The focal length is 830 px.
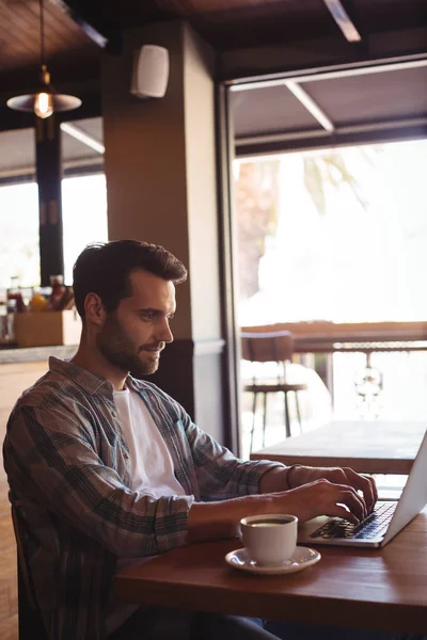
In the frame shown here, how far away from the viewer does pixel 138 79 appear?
4215mm

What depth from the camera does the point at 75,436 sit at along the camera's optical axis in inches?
51.7

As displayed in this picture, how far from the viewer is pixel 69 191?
4969 millimetres

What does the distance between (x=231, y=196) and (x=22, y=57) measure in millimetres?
1479

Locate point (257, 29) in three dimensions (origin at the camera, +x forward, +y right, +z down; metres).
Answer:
(4.47, 0.24, -1.57)

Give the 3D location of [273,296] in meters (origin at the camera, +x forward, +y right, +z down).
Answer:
(15.38, 1.12, -0.45)

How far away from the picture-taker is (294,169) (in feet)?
50.3

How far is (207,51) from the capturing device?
4.59m

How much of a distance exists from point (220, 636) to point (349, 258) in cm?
1336

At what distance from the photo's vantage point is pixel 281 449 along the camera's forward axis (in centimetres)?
226

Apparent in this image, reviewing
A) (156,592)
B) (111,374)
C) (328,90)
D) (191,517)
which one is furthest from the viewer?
(328,90)

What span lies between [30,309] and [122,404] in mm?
2257

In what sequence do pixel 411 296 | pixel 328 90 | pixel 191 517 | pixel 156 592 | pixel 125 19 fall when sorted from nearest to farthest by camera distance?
1. pixel 156 592
2. pixel 191 517
3. pixel 125 19
4. pixel 328 90
5. pixel 411 296

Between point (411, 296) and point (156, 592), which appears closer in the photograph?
point (156, 592)

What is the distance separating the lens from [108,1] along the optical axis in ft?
13.8

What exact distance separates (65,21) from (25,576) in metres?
3.63

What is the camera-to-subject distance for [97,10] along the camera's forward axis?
423 cm

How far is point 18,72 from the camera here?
506 cm

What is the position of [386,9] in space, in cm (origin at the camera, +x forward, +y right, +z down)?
(421, 88, -158)

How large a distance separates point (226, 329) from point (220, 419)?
512 mm

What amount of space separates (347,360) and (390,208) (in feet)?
25.9

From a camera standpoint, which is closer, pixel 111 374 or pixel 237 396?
pixel 111 374
